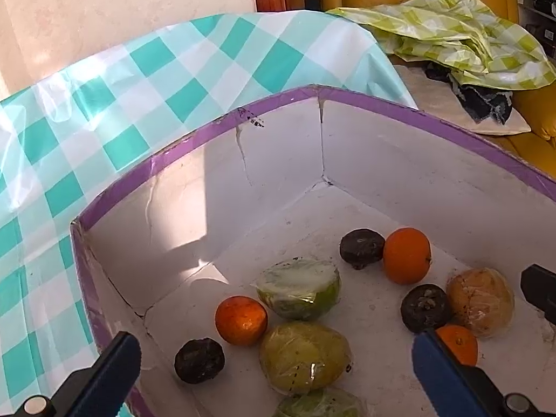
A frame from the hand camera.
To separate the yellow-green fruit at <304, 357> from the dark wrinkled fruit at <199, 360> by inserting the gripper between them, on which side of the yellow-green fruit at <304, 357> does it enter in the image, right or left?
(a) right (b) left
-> b
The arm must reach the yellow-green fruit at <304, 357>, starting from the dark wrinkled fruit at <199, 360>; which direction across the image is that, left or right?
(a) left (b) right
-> b
